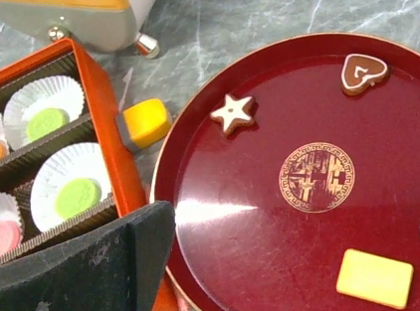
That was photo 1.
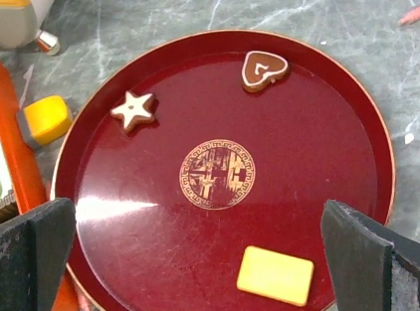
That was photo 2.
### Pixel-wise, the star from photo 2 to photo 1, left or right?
Right

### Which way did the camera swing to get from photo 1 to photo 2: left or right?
Right

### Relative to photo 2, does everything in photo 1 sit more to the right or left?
Right

